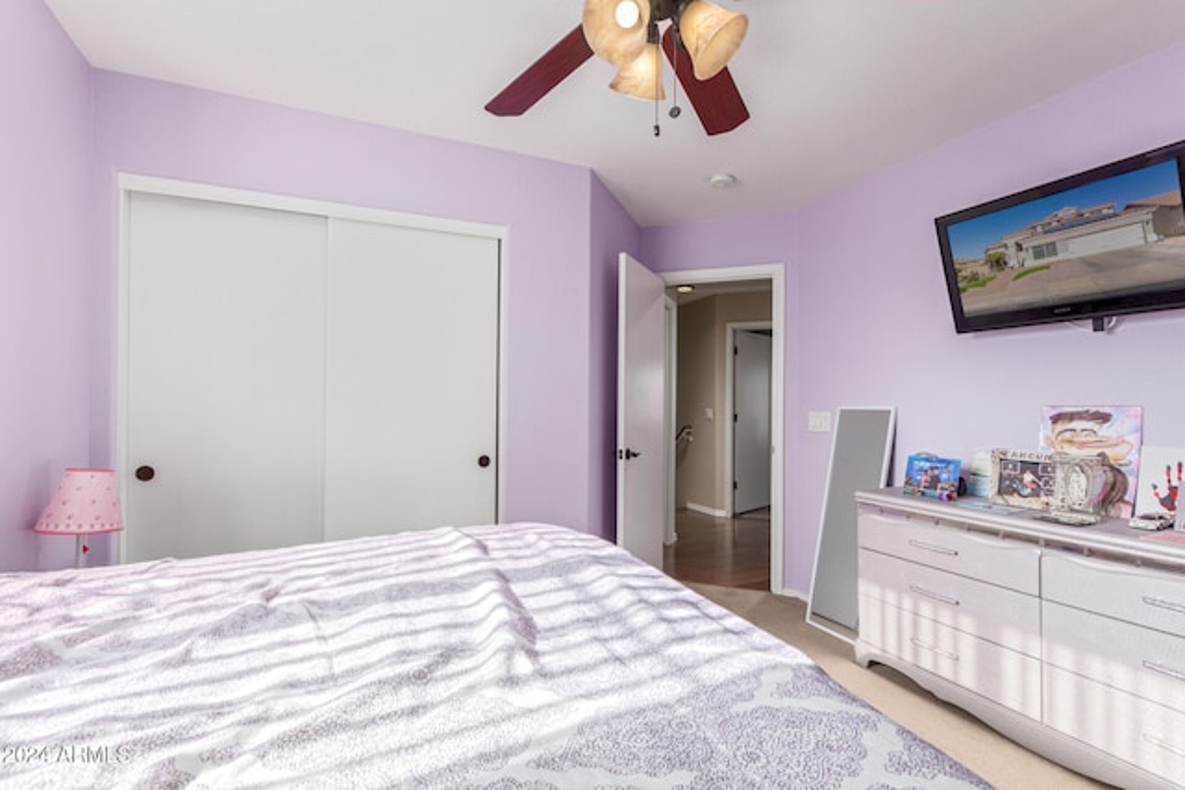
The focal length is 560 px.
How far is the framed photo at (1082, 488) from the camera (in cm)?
198.3
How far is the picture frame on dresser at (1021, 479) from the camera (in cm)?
215.6
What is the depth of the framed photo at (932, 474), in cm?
246.7
